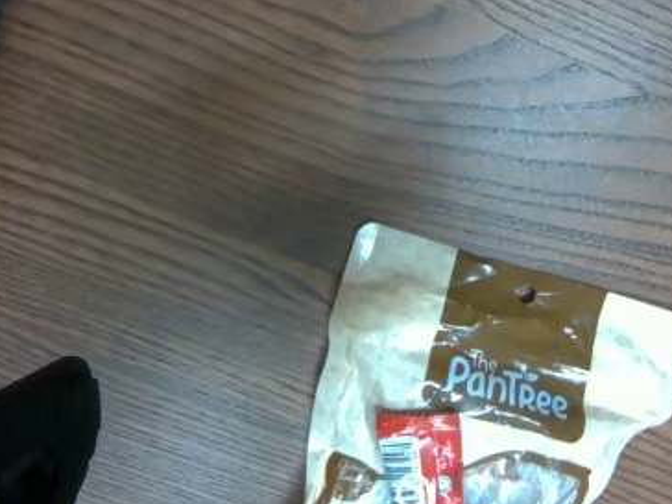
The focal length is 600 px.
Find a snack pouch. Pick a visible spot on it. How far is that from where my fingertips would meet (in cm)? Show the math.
Where the fingertips would meet: pixel (400, 393), depth: about 9.5 cm
Snack pouch: pixel (501, 372), depth: about 24.9 cm
Forward = object depth - fingertip depth = 24.9 - 9.5 = 15.4 cm
Right of the fingertips: about 4.0 cm
Down from the fingertips: about 4.6 cm
Total distance = sqrt(forward^2 + right^2 + down^2) = sqrt(15.4^2 + 4.0^2 + 4.6^2) = 16.6 cm
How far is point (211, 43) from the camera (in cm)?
24.2
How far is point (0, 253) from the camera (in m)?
0.251
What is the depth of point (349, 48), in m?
0.245
